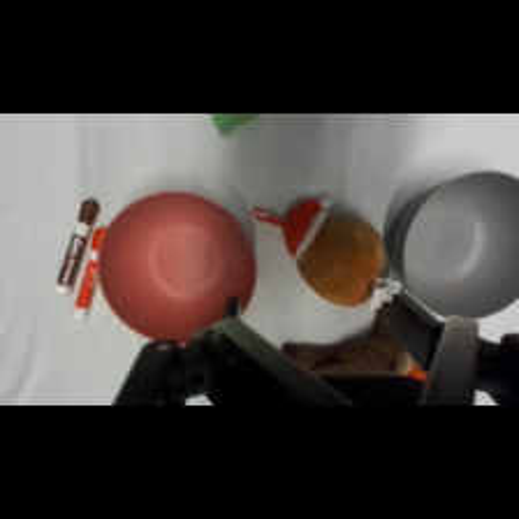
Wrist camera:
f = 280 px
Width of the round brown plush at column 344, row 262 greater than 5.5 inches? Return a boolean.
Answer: False
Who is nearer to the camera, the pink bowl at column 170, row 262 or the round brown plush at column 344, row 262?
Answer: The round brown plush
